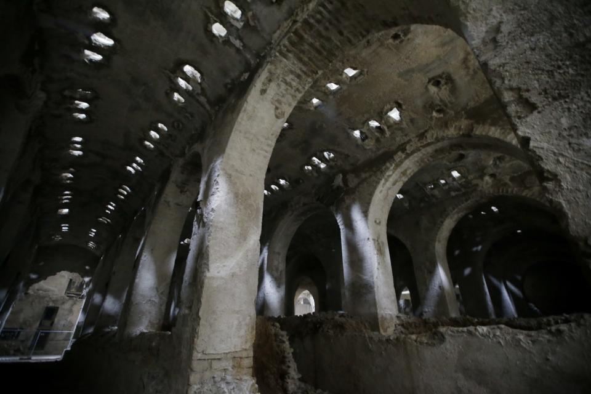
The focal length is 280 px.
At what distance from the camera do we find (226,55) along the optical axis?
459 centimetres

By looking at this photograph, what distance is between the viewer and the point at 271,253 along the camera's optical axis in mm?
9844

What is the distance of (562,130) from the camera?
4.89 feet

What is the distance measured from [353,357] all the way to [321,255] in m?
10.1

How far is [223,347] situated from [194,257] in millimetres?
1324

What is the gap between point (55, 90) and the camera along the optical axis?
19.2 ft

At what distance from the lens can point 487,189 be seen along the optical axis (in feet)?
28.9

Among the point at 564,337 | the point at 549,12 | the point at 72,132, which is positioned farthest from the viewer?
the point at 72,132

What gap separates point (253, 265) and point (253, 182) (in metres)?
1.20

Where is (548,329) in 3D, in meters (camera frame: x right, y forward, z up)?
(2.52, 2.77, -1.32)

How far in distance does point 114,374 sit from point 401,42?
8.38 m

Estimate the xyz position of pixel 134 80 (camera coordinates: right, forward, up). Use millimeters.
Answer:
(-3193, 5508, 2314)

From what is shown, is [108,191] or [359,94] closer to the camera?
[359,94]

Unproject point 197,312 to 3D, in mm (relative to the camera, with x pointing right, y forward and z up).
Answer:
(-1115, 3154, -1311)

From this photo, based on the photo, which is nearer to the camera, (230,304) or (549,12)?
(549,12)

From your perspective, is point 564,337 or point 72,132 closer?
point 564,337

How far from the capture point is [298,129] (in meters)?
6.74

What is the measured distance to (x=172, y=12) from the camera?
13.4 ft

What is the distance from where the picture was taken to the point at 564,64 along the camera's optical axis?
1511 millimetres

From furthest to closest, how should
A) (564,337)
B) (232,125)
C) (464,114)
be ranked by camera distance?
(464,114) > (232,125) > (564,337)

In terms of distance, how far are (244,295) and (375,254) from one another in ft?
13.7

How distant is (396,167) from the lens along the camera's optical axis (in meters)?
7.24

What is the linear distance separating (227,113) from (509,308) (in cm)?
1509
